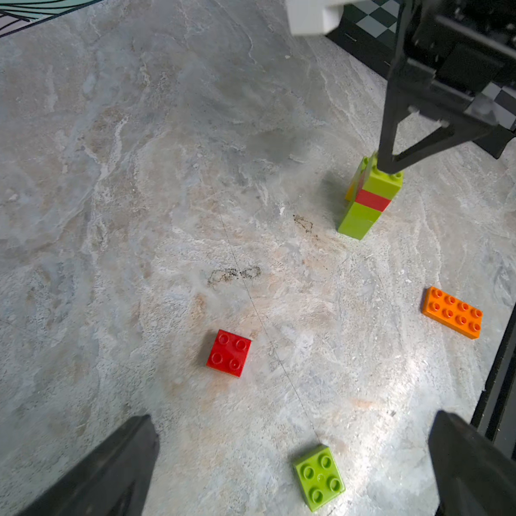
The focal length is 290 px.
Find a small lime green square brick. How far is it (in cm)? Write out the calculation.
Position in the image: (315, 468)
Endpoints: (301, 485), (338, 470)
Span in the image = sqrt((338 - 301)^2 + (485 - 470)^2) = 40 px
True span: about 3.3 cm
Depth = focal length * true span / span in the image = 290 * 3.3 / 40 = 23.9 cm
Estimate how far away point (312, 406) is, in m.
0.27
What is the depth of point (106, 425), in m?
0.24
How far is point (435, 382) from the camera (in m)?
0.30
